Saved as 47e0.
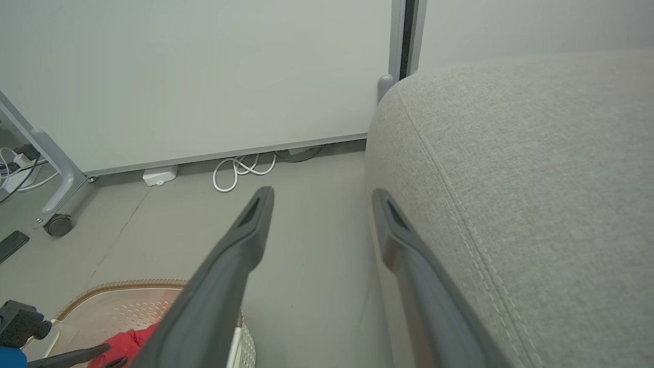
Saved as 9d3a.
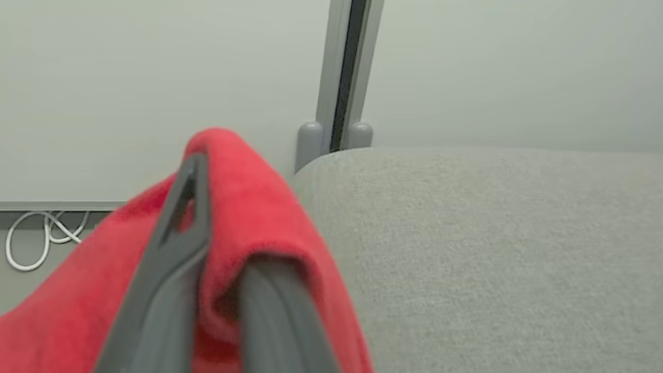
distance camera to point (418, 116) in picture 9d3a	832 millimetres.
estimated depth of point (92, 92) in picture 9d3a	688 millimetres.
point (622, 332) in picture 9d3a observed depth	348 millimetres.
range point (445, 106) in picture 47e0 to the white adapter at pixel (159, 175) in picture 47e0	822 millimetres.
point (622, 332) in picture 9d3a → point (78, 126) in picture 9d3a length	699 millimetres.
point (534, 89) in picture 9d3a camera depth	834 millimetres.
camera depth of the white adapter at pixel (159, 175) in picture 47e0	768 millimetres.
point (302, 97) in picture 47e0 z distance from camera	633 millimetres.
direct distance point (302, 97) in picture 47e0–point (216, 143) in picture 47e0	281 millimetres.
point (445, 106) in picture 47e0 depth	262 millimetres.
